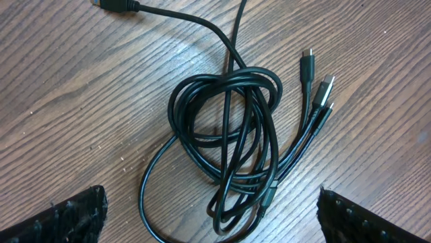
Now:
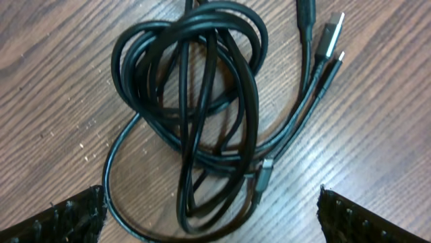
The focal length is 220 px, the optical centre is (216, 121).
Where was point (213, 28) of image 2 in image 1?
[249, 85]
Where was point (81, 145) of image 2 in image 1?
[121, 158]
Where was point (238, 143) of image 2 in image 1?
[248, 166]
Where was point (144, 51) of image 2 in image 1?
[196, 94]
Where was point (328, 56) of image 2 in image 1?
[322, 105]
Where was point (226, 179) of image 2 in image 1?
[238, 195]
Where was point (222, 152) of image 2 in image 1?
[236, 173]
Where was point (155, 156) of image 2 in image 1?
[181, 172]
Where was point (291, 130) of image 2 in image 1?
[292, 159]
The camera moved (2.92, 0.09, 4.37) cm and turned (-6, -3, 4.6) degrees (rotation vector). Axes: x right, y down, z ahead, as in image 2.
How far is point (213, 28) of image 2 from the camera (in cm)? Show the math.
Same point in image 1: (249, 85)
Lens distortion: small
With the camera's turn undone = (249, 85) rotated by (6, 3, -4.6) degrees = (258, 57)
Disparity in x = 258 - 213 = 45 px
Pixels from centre = 258 - 216 = 42 px
Depth = (focal length * move right - pixels from centre * move ahead) / disparity = (220 * 2.92 - 42 * 4.37) / 45 = (642.4 - 183.54) / 45 = 458.86 / 45 = 10.2 cm
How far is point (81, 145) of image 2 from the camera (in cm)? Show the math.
Same point in image 1: (121, 158)
Lens distortion: small
With the camera's turn undone = (121, 158) rotated by (6, 3, -4.6) degrees = (138, 141)
Disparity in x = 138 - 81 = 57 px
Pixels from centre = 138 - 216 = -78 px
Depth = (focal length * move right - pixels from centre * move ahead) / disparity = (220 * 2.92 - (-78) * 4.37) / 57 = (642.4 - (-340.86)) / 57 = 983.26 / 57 = 17.3 cm
